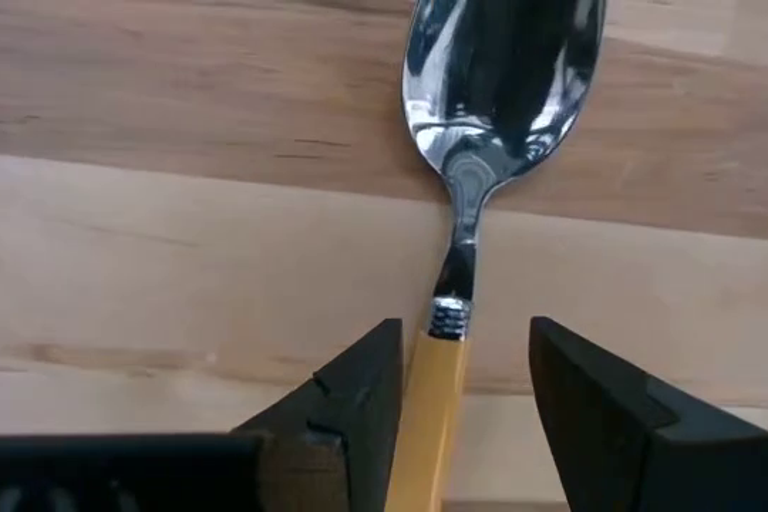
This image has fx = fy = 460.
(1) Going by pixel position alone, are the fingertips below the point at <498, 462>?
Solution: No
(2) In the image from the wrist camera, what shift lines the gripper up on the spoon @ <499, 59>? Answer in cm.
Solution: Right 0.6 centimetres, up 6.1 centimetres
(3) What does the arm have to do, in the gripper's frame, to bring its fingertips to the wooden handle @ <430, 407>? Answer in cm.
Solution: Left 1.0 centimetres, down 2.5 centimetres, forward 0.5 centimetres
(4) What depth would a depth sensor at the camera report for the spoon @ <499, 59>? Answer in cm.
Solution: 10.4 centimetres
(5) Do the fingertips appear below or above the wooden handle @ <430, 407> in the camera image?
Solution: Above
